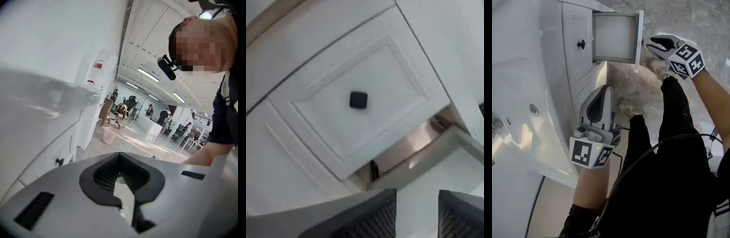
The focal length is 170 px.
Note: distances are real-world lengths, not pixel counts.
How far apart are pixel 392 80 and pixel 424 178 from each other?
24.1cm

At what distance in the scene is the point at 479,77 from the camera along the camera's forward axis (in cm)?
76.2

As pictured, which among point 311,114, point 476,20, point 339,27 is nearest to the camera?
point 339,27

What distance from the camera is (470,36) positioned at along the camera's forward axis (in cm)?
69.1

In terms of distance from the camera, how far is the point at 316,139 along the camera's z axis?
0.36m

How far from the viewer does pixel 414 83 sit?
1.072ft

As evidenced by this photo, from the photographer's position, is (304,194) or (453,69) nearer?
(453,69)

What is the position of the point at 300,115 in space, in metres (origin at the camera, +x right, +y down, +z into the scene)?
(-0.123, -0.006, 0.341)

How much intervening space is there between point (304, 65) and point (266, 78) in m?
0.08

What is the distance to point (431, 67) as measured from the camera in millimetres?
311

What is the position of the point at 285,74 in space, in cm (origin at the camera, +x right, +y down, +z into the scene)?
(-14.7, -7.8, 31.7)

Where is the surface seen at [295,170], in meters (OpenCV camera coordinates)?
(-0.150, 0.108, 0.372)

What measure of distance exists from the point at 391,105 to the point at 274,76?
22.7cm

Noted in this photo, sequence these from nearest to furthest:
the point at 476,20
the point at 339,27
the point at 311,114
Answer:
the point at 339,27
the point at 311,114
the point at 476,20

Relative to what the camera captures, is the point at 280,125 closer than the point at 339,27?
No

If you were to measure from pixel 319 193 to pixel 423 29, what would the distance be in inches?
16.10

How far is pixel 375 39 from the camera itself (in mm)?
298

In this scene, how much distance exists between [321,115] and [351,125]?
6.0 centimetres

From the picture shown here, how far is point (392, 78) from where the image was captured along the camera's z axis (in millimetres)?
327

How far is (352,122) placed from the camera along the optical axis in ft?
1.15

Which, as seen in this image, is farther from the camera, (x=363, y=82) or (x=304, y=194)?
(x=304, y=194)

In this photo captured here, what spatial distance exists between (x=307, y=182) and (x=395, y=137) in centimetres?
21.4

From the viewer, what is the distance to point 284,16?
0.940ft
